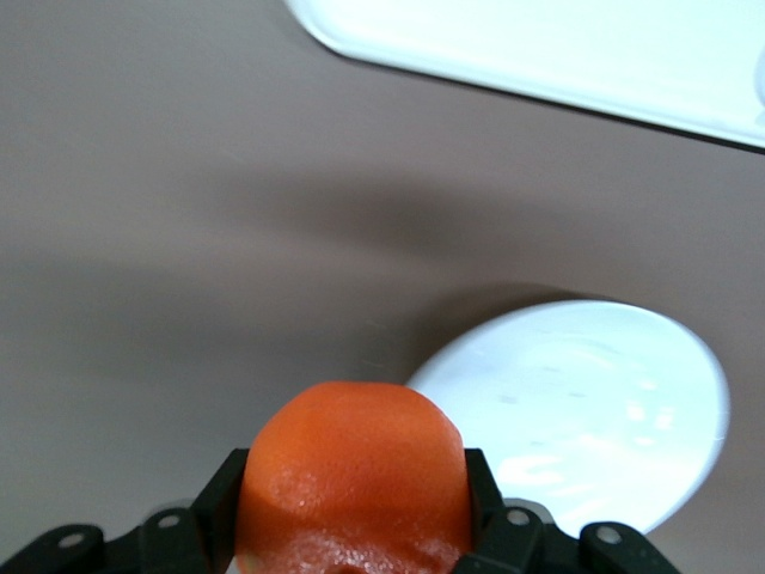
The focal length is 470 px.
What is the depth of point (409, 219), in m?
0.266
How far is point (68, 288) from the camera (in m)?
0.266
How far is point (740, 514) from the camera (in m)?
0.388
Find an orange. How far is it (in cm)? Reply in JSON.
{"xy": [354, 484], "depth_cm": 11.2}
